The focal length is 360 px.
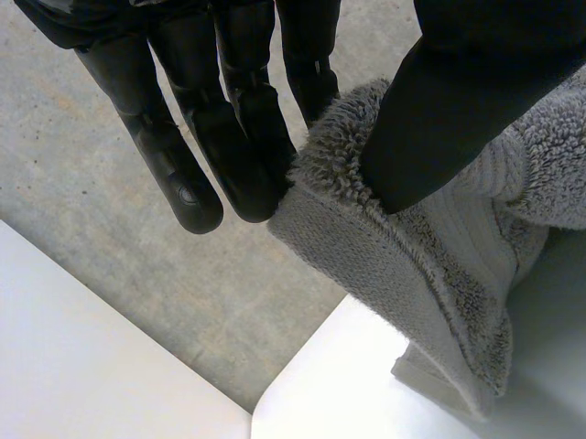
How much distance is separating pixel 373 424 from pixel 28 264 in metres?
0.55

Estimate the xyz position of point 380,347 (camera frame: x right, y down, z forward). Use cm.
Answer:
(10.3, 15.0, 42.8)

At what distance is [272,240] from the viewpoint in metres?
0.64

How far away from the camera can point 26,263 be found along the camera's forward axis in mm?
557

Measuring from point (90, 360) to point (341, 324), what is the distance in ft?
1.22

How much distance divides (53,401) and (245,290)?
0.32 meters

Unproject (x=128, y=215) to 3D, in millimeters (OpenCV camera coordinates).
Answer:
(-286, -13, 620)

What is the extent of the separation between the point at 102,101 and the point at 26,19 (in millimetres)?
173

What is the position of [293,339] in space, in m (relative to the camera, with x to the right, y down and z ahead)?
(-0.001, 0.215, 0.657)

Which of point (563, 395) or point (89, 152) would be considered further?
point (89, 152)

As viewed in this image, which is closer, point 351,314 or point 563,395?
point 563,395

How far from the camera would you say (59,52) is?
59.3 centimetres

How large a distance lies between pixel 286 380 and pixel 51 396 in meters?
0.34

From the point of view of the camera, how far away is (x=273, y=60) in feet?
2.04

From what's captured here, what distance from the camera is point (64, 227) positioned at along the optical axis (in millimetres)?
612

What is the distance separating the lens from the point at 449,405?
11.18 inches

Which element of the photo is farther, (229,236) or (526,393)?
(229,236)

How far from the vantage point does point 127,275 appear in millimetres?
626

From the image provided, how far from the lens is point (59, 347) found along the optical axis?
18.72 inches

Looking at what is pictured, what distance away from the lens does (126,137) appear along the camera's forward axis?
61.1 centimetres

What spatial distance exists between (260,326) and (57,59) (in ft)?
1.88
